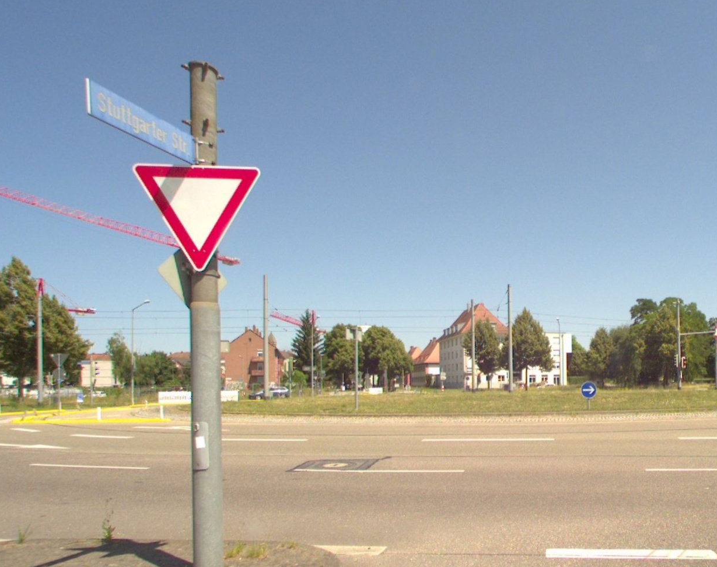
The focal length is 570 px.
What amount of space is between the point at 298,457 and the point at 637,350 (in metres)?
69.4

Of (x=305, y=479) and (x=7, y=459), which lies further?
(x=7, y=459)

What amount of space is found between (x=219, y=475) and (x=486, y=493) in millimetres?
4722

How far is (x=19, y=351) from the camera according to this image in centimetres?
6787

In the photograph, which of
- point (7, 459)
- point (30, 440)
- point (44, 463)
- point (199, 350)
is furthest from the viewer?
point (199, 350)

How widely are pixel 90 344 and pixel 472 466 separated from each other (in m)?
69.6

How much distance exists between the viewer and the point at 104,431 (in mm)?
20405

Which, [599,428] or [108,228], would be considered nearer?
[108,228]

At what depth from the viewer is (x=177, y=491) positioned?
8.56 metres

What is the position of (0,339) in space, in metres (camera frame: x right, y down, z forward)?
(-33.74, 6.26, 67.29)

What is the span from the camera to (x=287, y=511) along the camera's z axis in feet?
22.0

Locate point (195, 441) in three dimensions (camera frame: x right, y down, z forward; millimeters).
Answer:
(-3965, 4030, 15610)

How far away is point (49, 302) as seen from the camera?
2786 inches

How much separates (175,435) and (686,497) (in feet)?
48.3

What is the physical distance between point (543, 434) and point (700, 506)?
7778 millimetres

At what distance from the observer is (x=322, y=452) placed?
11770 mm

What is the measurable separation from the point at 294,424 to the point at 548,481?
41.8ft

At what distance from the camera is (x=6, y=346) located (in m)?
67.5

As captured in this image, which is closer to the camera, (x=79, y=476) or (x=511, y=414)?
(x=79, y=476)

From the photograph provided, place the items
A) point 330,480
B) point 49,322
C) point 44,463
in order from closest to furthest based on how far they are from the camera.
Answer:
point 330,480, point 44,463, point 49,322

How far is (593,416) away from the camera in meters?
17.0

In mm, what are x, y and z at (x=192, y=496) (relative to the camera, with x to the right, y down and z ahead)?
(-2100, 2800, 7972)

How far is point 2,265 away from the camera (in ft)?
230
